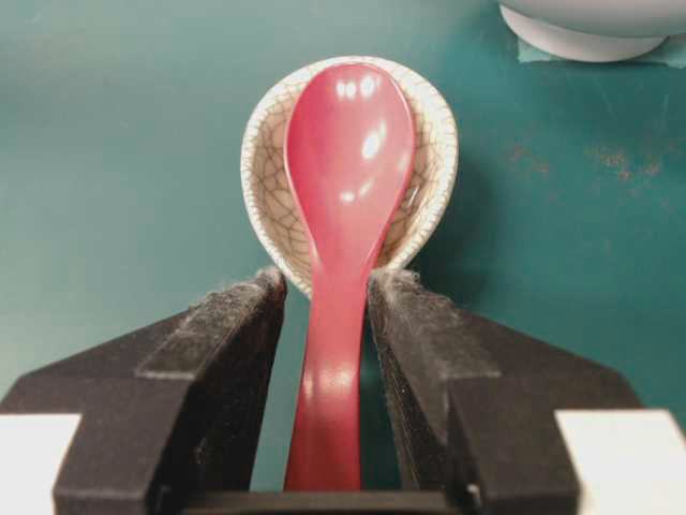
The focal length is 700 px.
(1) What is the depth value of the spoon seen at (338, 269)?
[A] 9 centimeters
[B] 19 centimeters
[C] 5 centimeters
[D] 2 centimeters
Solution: [B]
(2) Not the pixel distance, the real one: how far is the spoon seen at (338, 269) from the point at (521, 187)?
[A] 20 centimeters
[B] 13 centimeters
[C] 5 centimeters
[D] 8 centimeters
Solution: [D]
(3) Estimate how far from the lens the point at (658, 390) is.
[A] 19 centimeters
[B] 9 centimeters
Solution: [A]
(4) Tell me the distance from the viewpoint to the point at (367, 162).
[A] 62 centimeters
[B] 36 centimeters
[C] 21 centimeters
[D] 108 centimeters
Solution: [C]
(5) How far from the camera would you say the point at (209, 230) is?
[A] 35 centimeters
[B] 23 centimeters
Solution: [B]
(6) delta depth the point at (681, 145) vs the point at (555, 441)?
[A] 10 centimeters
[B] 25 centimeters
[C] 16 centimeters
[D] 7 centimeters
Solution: [C]
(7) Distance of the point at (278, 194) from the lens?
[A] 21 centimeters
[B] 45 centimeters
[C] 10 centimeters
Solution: [A]
